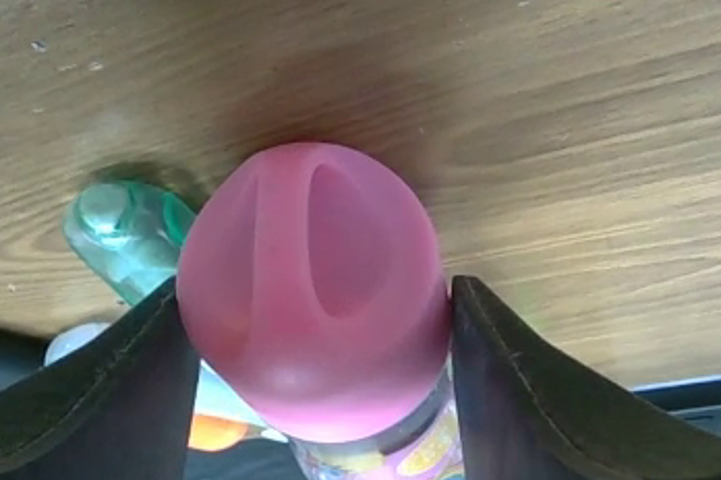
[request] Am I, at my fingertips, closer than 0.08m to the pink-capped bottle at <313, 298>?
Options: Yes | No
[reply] Yes
